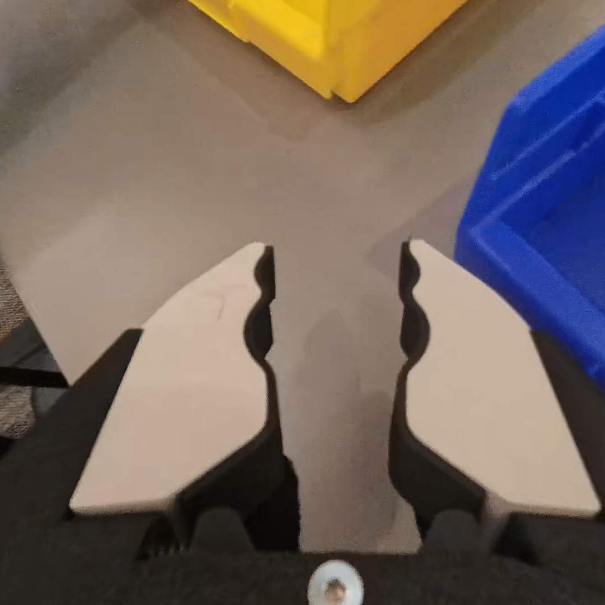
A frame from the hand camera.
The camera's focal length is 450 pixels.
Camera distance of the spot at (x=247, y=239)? 23.0 cm.
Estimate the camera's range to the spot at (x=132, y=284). 23.5 cm.
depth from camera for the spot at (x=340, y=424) 19.6 cm.
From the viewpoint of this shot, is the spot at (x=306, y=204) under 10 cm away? No.
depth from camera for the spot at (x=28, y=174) 26.9 cm.
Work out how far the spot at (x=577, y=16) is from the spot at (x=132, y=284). 28.2 cm.
